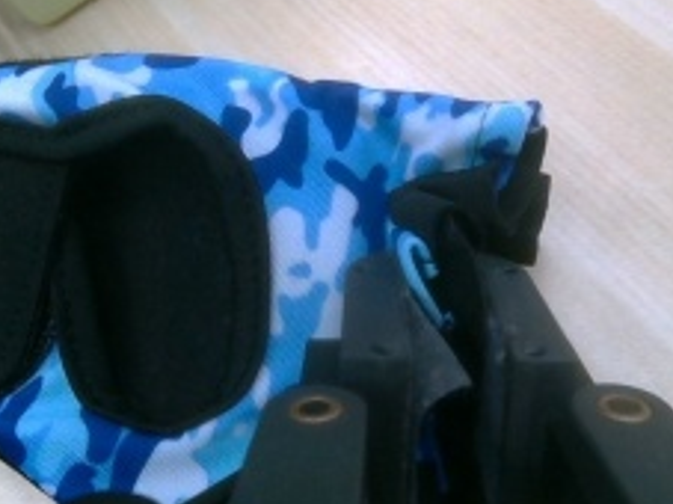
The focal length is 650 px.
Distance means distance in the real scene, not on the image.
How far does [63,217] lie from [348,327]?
5.4 cm

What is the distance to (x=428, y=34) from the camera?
6.33 inches

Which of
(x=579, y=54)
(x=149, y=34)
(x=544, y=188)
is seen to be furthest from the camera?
(x=149, y=34)

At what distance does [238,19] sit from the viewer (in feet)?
0.58

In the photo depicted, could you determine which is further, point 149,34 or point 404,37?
point 149,34

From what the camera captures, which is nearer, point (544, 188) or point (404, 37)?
point (544, 188)

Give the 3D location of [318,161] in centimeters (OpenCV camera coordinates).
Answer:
(-0.3, -1.4, 9.7)

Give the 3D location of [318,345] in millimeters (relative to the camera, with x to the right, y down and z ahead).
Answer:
(-2, 12, 81)

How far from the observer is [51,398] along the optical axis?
113mm

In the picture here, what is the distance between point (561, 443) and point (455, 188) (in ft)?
0.14

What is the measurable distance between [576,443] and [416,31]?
0.12m

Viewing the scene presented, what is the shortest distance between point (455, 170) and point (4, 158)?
7.5 cm

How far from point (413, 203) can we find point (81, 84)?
53mm

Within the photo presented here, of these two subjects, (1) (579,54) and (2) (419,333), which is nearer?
(2) (419,333)

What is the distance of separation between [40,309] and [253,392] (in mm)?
47

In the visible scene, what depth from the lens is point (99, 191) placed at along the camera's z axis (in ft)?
0.33

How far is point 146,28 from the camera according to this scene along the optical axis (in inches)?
7.22

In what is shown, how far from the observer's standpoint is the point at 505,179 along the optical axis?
97 millimetres

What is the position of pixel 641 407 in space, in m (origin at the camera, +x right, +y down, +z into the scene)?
(0.032, 0.016, 0.066)

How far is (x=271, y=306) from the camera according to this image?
3.76 inches

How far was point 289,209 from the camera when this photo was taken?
0.317ft

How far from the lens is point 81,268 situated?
0.11 meters

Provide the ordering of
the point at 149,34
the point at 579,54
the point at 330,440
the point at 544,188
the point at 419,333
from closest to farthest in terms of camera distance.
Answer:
the point at 330,440 → the point at 419,333 → the point at 544,188 → the point at 579,54 → the point at 149,34
